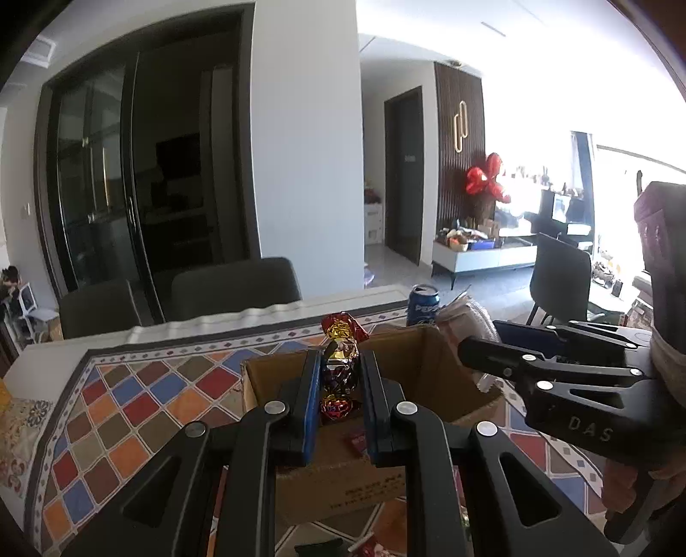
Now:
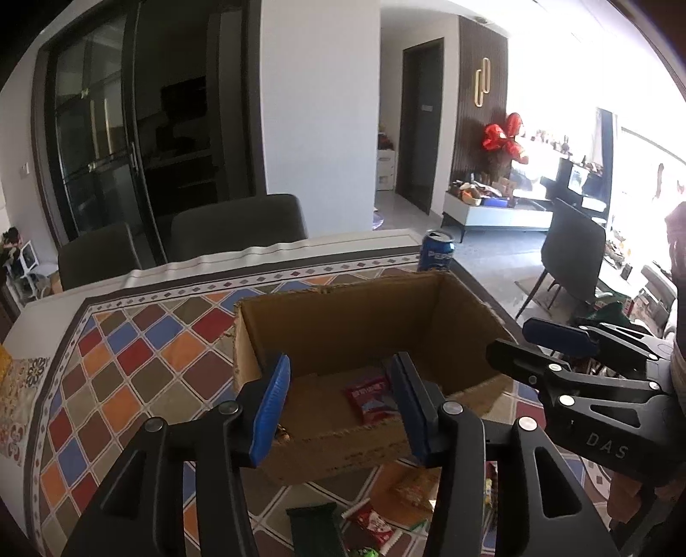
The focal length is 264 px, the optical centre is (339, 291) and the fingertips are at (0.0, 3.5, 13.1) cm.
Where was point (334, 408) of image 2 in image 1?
[333, 452]
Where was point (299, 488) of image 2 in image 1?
[306, 527]
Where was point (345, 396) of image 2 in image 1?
[345, 443]
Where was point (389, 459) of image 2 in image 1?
[388, 496]
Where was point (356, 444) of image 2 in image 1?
[355, 478]
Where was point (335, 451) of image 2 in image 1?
[336, 486]
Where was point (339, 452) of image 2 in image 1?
[340, 486]
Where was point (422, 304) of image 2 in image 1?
[410, 358]
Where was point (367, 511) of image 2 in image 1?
[372, 544]
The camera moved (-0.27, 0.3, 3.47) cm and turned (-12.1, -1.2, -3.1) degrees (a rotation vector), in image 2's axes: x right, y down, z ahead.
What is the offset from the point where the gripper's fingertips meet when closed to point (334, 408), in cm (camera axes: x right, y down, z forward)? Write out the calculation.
In image 1: (333, 452)
Lens distortion: too large to triangulate
Depth ≈ 30.0 cm
Right of the camera ≈ -0.7 cm
Down from the camera ≈ 14.3 cm
Offset = (right, down, depth) - fingertips = (-0.7, 14.3, 30.0) - (0.0, 3.5, 13.1) = (-0.7, 10.8, 16.9) cm
Would the fingertips close on that exact spot? no
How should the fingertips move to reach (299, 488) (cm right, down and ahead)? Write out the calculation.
In image 1: (306, 527)
Lens distortion: too large to triangulate
Depth ≈ 22.4 cm
Right of the camera ≈ -4.4 cm
Down from the camera ≈ 21.3 cm
Offset = (right, down, depth) - fingertips = (-4.4, 21.3, 22.4) - (0.0, 3.5, 13.1) = (-4.4, 17.8, 9.3) cm
Would the fingertips close on that exact spot? no
